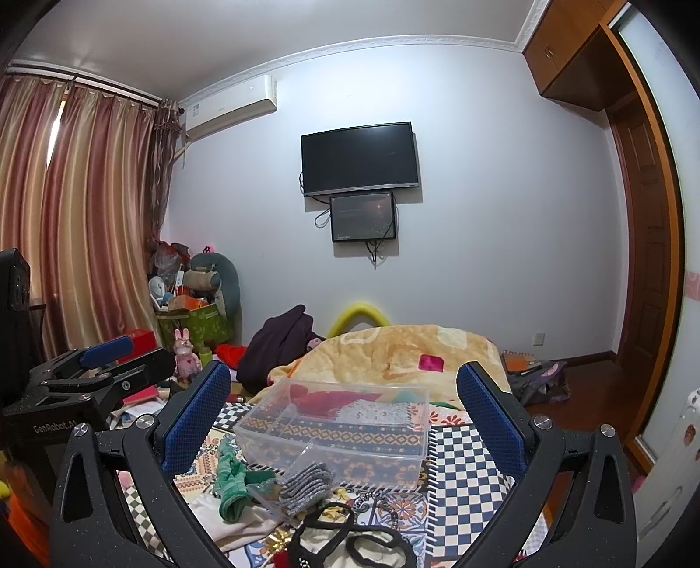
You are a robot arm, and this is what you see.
Find the depth of the surface at [435, 455]. (in meters) Tell me briefly.
The camera is 0.328 m from the surface at [435, 455].
depth from camera for the surface at [331, 198]
(in meters) Tell me briefly.
It's roughly 1.640 m from the lens.
The surface at [261, 493] or the surface at [231, 350], farther from camera? Tell me briefly.
the surface at [231, 350]
Does the surface at [489, 350] lie beyond 0.3 m of the camera? Reply YES or NO.
YES
Between the surface at [232, 490] and the surface at [503, 112], which is nearer the lens? Tell me briefly.
The surface at [232, 490], by the look of it.
